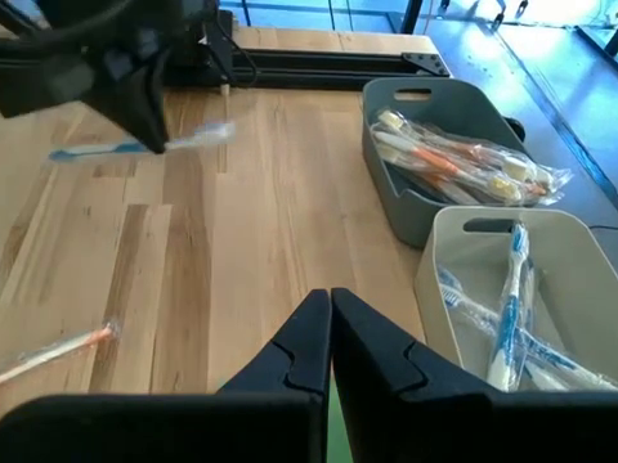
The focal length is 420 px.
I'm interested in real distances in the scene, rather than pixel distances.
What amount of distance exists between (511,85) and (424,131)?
2305mm

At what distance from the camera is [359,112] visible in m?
0.572

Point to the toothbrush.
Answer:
[126, 147]

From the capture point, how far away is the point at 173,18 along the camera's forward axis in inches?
10.76

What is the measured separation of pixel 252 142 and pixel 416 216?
0.742 ft

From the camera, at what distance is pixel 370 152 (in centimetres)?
47.7

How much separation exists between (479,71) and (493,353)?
8.325ft

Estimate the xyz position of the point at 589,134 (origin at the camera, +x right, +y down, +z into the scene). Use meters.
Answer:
(1.437, -0.499, 2.165)

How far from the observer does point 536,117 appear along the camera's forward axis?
2214mm

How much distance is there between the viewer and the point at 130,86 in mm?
298

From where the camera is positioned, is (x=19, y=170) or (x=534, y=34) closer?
(x=19, y=170)

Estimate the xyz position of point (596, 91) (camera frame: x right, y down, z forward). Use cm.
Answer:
(167.8, -81.6, 246.0)

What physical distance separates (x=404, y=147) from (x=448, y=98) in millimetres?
108

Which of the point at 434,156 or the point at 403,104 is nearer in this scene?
the point at 434,156

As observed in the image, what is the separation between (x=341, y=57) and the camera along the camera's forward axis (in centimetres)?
63.0

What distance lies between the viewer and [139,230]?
1.313 feet

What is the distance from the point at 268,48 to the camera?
650 millimetres
